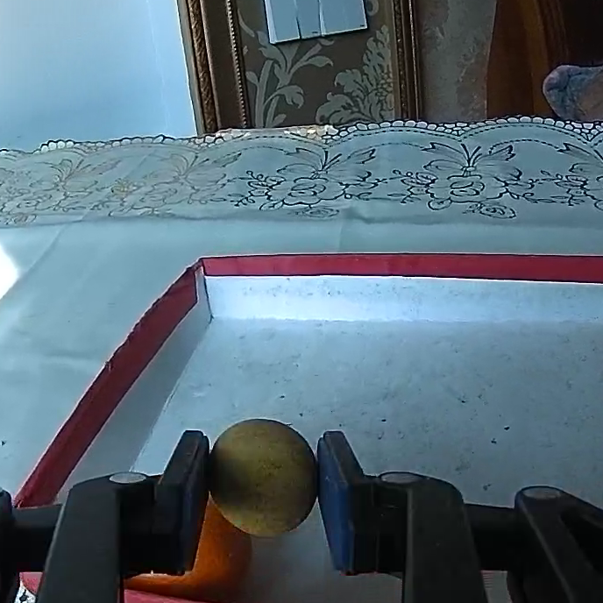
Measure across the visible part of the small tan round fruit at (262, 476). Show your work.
Real size: about 2.8 cm
Opposite edges: (262, 419), (262, 536)
Apparent size = 536 - 419 = 117 px
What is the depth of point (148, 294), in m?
0.374
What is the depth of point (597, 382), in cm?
25.5
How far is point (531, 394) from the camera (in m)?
0.256
